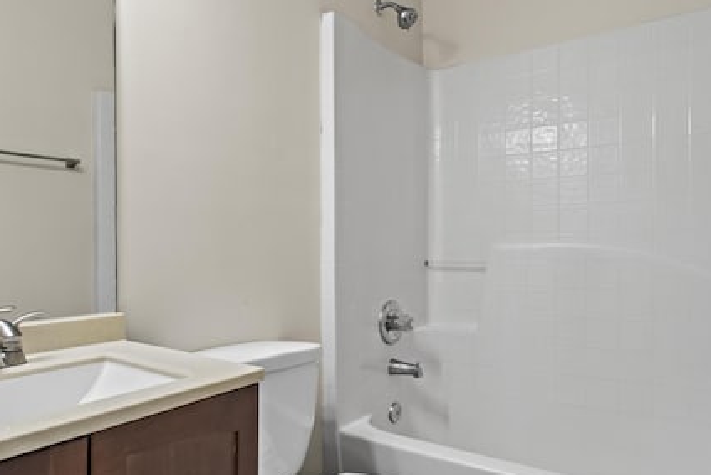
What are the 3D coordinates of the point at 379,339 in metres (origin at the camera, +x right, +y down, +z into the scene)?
(0.10, 0.41, 2.05)

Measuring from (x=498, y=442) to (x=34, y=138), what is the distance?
1913mm

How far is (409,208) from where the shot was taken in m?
2.28

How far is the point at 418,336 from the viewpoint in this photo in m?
2.29

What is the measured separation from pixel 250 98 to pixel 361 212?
59cm

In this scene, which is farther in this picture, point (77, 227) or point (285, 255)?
point (285, 255)

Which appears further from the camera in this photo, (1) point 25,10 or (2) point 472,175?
(2) point 472,175

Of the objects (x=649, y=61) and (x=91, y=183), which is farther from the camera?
(x=649, y=61)

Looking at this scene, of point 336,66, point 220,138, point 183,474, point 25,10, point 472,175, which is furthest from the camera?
point 472,175

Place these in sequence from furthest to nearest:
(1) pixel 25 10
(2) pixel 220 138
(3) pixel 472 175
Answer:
1. (3) pixel 472 175
2. (2) pixel 220 138
3. (1) pixel 25 10

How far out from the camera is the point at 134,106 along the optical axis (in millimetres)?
1347

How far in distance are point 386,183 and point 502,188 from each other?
513 millimetres

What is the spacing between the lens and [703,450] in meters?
1.73

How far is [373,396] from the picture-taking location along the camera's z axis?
77.8 inches

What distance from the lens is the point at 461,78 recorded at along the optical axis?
7.71 feet

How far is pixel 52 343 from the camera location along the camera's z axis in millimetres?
1177

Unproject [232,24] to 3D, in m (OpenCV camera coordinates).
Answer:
(-0.37, -0.64, 1.60)

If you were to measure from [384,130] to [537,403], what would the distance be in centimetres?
127

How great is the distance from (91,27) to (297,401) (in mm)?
1091

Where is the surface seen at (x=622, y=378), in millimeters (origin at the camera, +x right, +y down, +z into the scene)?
(1008, 530, 1908)

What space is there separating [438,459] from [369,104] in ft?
4.27

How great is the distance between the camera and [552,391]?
2.04m

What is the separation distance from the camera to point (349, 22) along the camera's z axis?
6.36ft
